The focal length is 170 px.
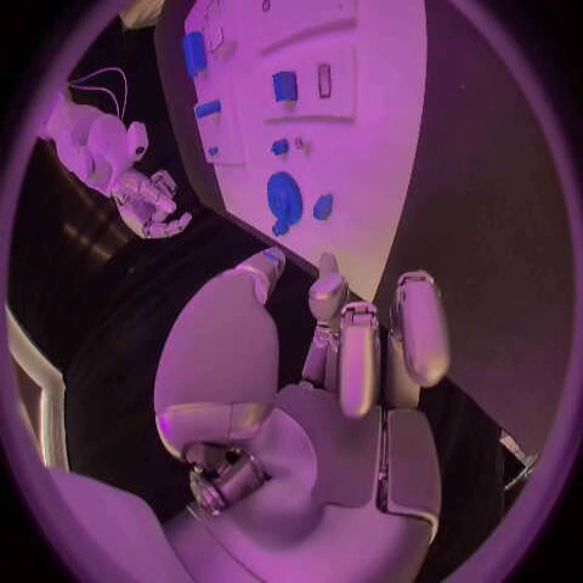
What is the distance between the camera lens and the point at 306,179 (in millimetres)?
179

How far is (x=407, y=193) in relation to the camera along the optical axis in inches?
4.41

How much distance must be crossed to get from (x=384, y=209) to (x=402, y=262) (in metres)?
0.050

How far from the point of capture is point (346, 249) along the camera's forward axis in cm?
19.3

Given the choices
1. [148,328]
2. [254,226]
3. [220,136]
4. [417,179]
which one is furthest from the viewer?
[148,328]

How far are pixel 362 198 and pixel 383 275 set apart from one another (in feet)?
0.245

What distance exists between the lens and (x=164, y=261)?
76.3 centimetres

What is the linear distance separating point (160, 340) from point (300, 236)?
0.682 m

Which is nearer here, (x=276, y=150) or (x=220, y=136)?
(x=276, y=150)

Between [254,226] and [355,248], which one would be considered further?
[254,226]

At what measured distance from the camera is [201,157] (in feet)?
1.091

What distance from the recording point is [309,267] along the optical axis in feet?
0.873

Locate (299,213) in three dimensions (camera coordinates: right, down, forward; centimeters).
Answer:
(0.6, -8.3, 21.0)

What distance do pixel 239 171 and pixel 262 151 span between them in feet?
0.266

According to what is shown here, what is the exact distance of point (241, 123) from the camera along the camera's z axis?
181 mm

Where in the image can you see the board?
(378, 182)

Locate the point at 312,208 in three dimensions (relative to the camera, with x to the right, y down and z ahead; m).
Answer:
(0.023, -0.083, 0.197)

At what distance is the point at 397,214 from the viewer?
129 millimetres
